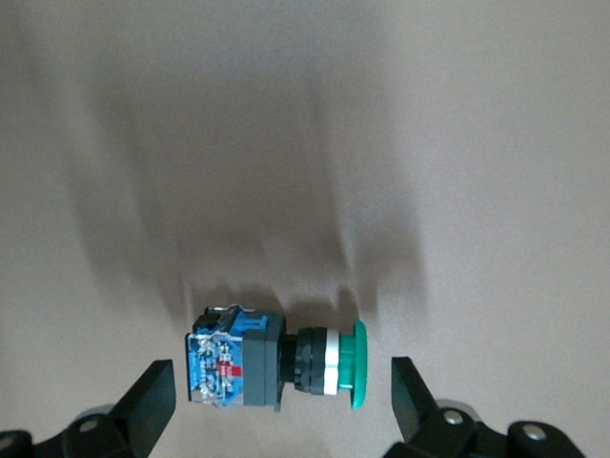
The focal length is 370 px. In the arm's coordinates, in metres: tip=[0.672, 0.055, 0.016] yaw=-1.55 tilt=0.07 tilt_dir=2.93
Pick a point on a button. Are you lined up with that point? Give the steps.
Button: pixel (255, 368)
Going straight down, the gripper lands at: (282, 364)
Error right in the image ≈ -0.011 m
Error up in the image ≈ 0.003 m
Image right, in the arm's axes = (cos(yaw), sin(yaw)) = (cos(-1.55), sin(-1.55)) = (0.021, -1.000)
Image up, in the arm's axes = (-sin(yaw), cos(yaw)) = (1.000, 0.021)
Move = error right × image right + error up × image up = -0.011 × (0.021, -1.000) + 0.003 × (1.000, 0.021) = (0.003, 0.011) m
Goal = tip + move = (0.672, 0.055) + (0.003, 0.011) = (0.675, 0.066) m
Length of the move = √(0.003² + 0.011²) = 0.011 m
Lined up (within 0.02 m)? 0.011 < 0.02, so yes
